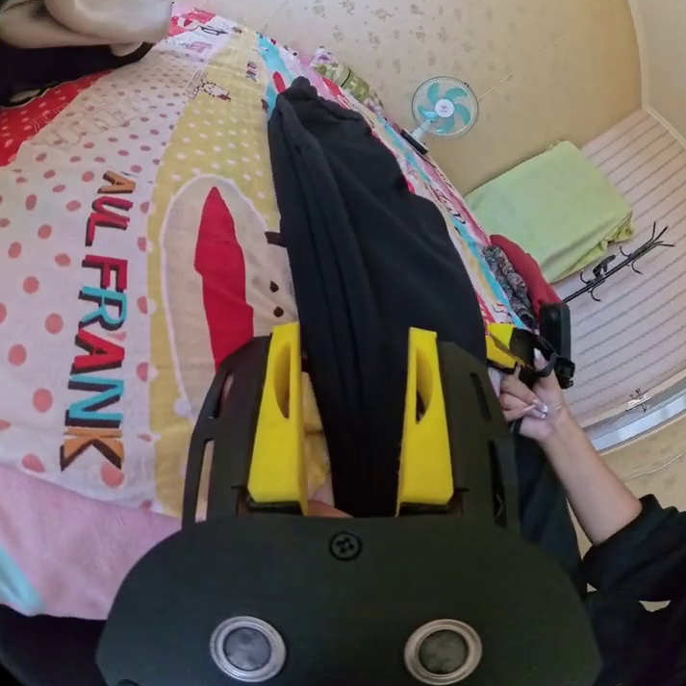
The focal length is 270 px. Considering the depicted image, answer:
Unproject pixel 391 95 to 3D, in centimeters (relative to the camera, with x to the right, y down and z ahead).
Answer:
(27.2, -152.2, 123.0)

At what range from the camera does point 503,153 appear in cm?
169.1

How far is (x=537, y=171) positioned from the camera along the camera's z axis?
1.694 m

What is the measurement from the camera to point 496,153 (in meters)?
1.691

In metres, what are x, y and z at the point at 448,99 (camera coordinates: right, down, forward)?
(0.582, -1.388, 1.084)

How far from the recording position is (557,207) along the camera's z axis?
1652mm

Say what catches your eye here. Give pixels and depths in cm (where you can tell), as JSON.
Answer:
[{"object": "dark branch-shaped rack", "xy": [620, 261]}, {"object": "light-green cloth", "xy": [557, 205], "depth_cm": 164.8}]

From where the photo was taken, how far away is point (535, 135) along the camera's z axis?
1.508m

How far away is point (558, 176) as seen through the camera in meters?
1.594

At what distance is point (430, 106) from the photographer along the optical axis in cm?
115.7

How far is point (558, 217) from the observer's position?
5.458ft

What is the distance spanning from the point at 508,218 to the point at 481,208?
0.868 feet
